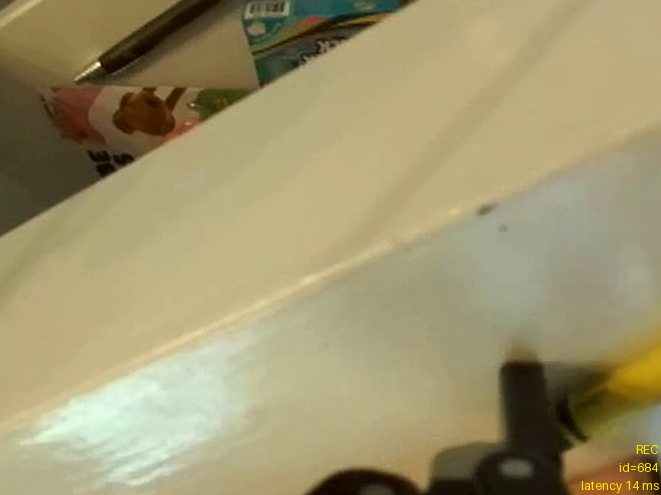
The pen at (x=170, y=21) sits 55.8 centimetres from the camera.
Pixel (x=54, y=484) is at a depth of 19.1 centimetres.
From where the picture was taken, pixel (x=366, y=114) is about 16.9 centimetres away.
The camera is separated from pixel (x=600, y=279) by 14.7 centimetres.
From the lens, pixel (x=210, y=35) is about 56.7 centimetres away.
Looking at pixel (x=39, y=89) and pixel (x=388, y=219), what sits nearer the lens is pixel (x=388, y=219).
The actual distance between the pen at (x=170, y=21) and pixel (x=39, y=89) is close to 9.9 centimetres.
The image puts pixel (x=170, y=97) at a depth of 57.8 centimetres.
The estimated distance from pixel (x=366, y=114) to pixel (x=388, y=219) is 2.8 centimetres.
